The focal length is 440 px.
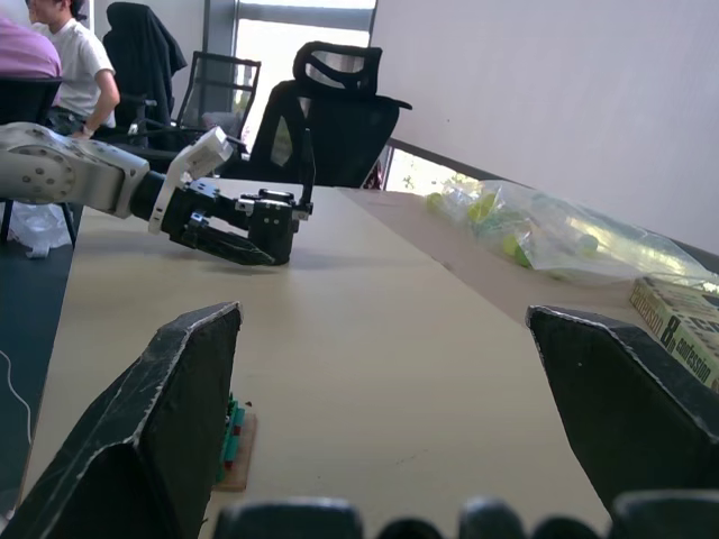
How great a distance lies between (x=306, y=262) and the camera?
0.478 metres

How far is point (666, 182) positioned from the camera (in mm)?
765

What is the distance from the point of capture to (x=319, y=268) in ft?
1.538

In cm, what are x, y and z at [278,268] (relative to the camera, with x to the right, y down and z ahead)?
(-8.3, 0.0, 45.0)

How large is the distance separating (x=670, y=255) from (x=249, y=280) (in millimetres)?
642

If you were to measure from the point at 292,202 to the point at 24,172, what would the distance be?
0.231 meters

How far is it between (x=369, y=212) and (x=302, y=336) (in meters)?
0.403

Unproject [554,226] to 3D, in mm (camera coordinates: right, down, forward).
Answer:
(305, -68, 686)

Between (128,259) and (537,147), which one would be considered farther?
(537,147)

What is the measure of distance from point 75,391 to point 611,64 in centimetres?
100.2

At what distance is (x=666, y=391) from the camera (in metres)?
0.063

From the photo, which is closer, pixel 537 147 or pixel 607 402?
pixel 607 402

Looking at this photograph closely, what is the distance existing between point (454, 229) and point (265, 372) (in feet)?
1.589

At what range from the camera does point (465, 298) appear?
1.535 feet

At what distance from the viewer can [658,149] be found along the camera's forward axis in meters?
0.779

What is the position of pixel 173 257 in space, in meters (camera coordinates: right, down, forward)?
(-0.182, -0.011, 0.430)

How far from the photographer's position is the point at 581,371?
8.2 centimetres

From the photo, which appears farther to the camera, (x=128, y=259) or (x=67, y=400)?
(x=128, y=259)

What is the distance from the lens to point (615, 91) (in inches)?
33.16

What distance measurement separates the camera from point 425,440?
0.867 ft

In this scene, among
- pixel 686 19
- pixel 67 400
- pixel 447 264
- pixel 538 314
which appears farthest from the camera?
pixel 686 19

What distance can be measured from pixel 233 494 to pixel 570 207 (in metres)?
0.677

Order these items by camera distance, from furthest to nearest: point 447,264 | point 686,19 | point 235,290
1. point 686,19
2. point 447,264
3. point 235,290
